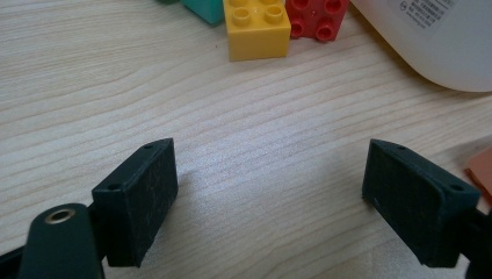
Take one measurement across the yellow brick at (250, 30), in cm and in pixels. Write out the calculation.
True size: about 3.0 cm
Edge pixels: (228, 30), (289, 30)
Size in the image = 289 - 228 = 61 px
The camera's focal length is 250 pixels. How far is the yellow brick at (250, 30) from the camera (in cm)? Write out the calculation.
Distance from the camera = focal length * true size / size in the image = 250 * 3.0 / 61 = 12.3 cm
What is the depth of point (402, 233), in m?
0.071
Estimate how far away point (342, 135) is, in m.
0.115
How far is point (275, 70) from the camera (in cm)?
13.4
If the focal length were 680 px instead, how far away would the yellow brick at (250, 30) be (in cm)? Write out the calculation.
Distance from the camera = focal length * true size / size in the image = 680 * 3.0 / 61 = 33.4 cm
